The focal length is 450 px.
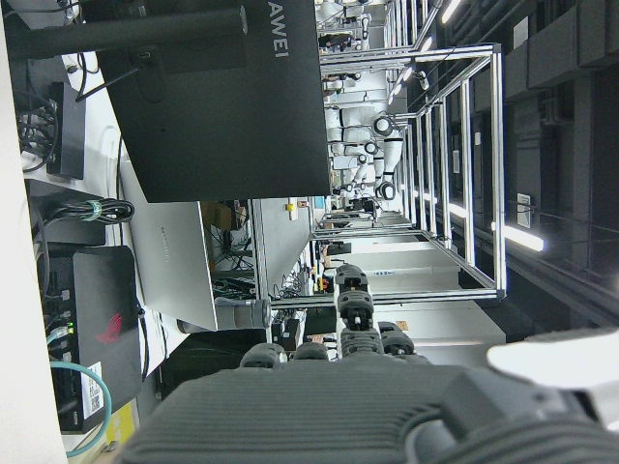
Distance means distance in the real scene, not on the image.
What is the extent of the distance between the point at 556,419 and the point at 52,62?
784 millimetres

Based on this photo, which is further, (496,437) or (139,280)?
(139,280)

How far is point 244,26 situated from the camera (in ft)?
1.771

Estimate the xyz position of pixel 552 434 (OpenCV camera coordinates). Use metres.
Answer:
(0.035, 0.029, 0.064)

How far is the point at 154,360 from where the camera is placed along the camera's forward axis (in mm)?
915

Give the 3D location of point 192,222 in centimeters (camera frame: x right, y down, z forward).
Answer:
(-21.2, -2.3, 80.7)

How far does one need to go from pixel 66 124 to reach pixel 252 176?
11.27 inches

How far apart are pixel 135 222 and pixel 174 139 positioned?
26.0 centimetres

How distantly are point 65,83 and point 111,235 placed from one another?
0.268 m

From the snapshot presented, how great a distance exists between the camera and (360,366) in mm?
100

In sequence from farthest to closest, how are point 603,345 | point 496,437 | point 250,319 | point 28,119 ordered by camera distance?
point 250,319
point 28,119
point 603,345
point 496,437

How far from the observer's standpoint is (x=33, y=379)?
0.501 m

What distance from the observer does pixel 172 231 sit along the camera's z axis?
0.834m

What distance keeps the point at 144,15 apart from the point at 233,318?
0.856 meters

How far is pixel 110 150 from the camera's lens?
0.848m

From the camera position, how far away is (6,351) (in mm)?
471

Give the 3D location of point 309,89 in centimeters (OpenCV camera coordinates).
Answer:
(-0.1, -20.4, 62.6)

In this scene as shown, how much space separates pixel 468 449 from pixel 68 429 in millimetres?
701

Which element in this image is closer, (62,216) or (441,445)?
(441,445)

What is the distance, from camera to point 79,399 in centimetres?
62.8

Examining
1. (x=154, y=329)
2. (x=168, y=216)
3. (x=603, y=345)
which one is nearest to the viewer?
(x=603, y=345)

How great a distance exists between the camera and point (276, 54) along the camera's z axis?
602mm

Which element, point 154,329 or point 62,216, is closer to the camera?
point 62,216
